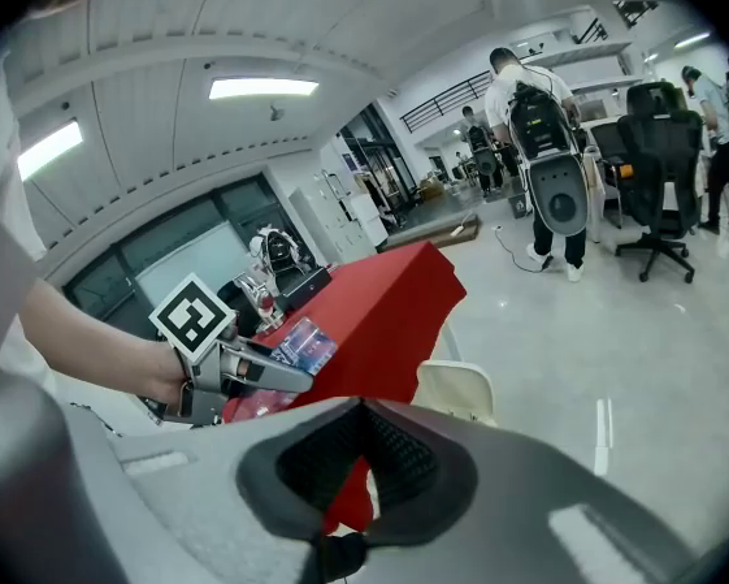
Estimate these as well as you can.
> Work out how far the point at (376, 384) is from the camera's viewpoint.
It's about 41.7 centimeters away.
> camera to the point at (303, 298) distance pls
Its depth is about 80.1 centimeters.
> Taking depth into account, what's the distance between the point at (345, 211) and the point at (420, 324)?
About 328.2 centimeters, straight-line.
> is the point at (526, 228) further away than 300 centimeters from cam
no
